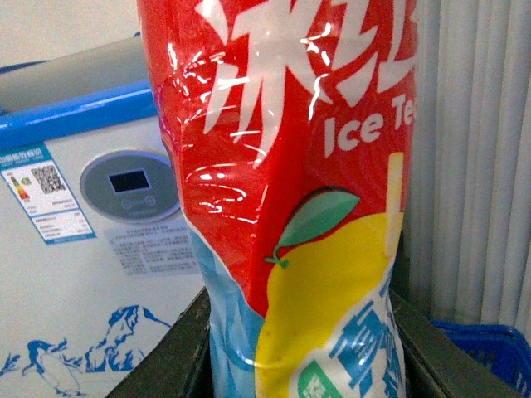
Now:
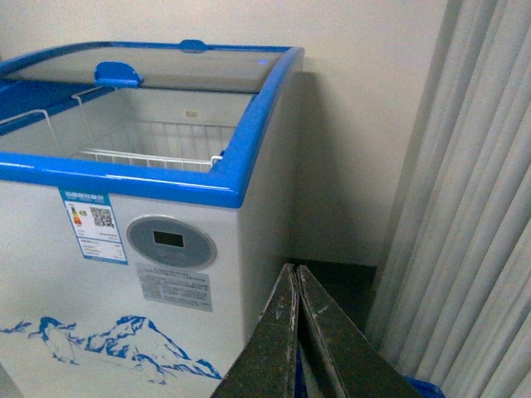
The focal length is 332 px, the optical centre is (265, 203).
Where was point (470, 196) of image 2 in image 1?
[469, 222]
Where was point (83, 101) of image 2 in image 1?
hidden
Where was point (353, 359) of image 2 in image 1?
on the gripper
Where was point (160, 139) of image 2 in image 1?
hidden
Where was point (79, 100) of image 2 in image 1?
hidden
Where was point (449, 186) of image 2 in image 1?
[448, 213]
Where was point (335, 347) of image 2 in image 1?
on the gripper
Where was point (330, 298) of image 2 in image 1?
on the gripper
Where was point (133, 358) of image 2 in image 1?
out of view
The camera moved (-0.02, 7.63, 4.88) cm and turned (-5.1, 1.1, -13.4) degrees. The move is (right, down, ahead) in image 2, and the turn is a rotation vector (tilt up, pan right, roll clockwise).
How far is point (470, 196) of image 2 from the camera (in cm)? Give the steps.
In image 1: (469, 222)
Lens distortion: small
With the camera's turn undone = (469, 222) rotated by (5.1, -1.1, 13.4) degrees = (453, 238)
Disparity in y = 238 − 196 = 42 px
Pixels from centre = 238 − 203 = 35 px
Depth = (focal length × move down − pixels from centre × move ahead) / disparity = (332 × 7.63 − 35 × 4.88) / 42 = (2533.16 − 170.8) / 42 = 2362.36 / 42 = 56.2 cm
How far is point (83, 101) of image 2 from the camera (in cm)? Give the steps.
In image 1: hidden, so can't triangulate
Depth ≈ 77.6 cm
